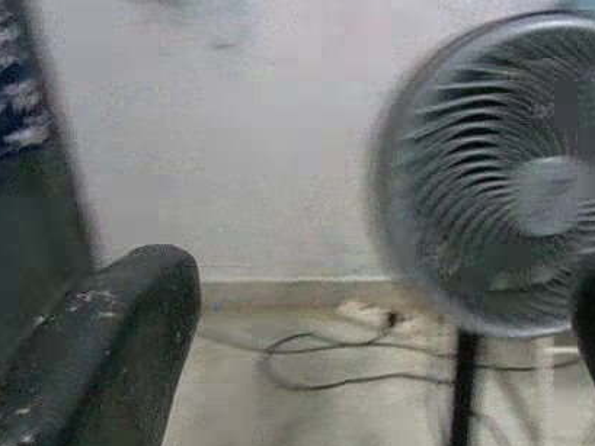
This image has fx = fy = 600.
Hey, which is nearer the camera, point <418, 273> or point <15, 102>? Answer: point <418, 273>
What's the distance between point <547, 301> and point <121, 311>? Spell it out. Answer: forty-five centimetres
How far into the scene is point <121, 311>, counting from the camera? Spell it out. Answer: seven centimetres
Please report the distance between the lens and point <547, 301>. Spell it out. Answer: forty-six centimetres
